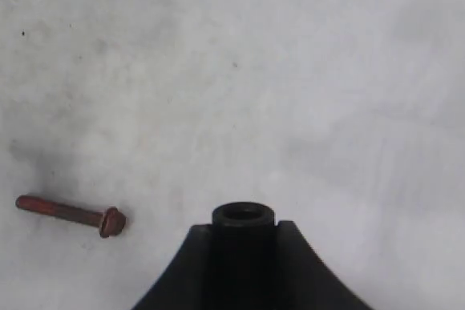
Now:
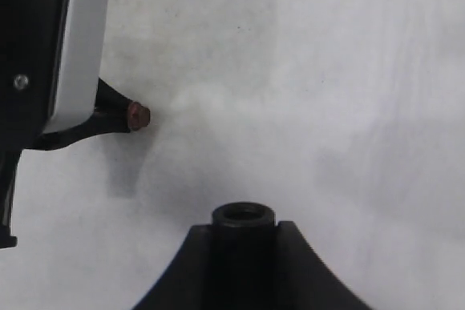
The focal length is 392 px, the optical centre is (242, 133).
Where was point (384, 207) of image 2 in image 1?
out of view
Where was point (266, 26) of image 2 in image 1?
[270, 150]
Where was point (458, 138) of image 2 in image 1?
[443, 309]
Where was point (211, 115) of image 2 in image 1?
hidden
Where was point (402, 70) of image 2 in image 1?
[403, 229]
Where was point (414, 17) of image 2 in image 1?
[425, 176]
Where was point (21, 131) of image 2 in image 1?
moved
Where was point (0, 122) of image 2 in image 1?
out of view
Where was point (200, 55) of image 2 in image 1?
[193, 165]
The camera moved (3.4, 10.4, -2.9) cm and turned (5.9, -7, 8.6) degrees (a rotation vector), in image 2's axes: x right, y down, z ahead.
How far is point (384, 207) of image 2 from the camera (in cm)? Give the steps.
Same point in image 1: out of view, so can't triangulate
Depth ≈ 24.1 cm
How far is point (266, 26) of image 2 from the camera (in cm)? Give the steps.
Same point in image 1: (270, 150)
Lens distortion: small
Without the rotation = (270, 150) rotated by (-5.9, 7, -8.6) degrees = (325, 183)
Parallax in y = 183 − 26 = 157 px
Pixels from centre = 183 − 133 = 50 px
Depth = (focal length × move down − pixels from centre × move ahead) / parallax = (392 × 10.4 − 50 × (-2.9)) / 157 = (4076.8 − (-145)) / 157 = 4221.8 / 157 = 26.9 cm
